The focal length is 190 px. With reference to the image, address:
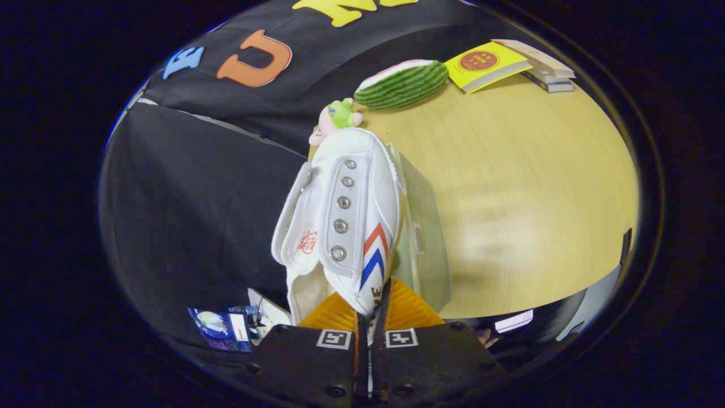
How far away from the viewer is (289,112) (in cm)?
44.4

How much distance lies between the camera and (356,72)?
32.9cm

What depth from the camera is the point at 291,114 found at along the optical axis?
17.92 inches

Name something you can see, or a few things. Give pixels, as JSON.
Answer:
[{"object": "storage box", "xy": [426, 238]}, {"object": "table", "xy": [509, 187]}, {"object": "small plush toy", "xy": [335, 118]}, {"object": "white sneaker", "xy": [340, 221]}]

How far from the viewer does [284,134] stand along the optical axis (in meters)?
0.513

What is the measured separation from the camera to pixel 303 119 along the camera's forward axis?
0.472 m

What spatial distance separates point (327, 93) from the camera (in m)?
0.397

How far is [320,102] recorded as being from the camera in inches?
16.66

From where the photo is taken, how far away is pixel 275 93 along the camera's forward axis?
36.6cm
